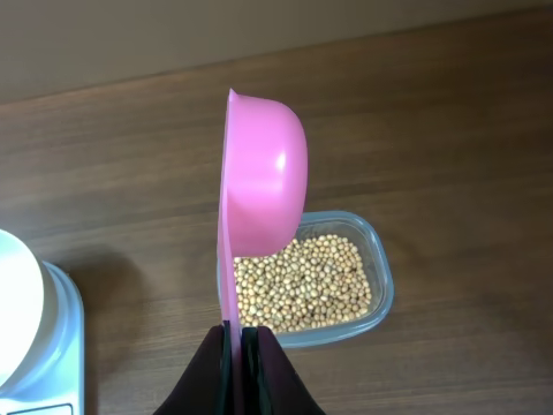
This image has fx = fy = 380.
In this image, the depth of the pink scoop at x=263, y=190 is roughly 4.7in.
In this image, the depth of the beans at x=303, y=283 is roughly 14.9in.
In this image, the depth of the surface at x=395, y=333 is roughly 15.9in.
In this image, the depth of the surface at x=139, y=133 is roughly 19.8in.
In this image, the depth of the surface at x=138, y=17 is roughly 17.9in.
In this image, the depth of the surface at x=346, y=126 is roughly 20.0in.
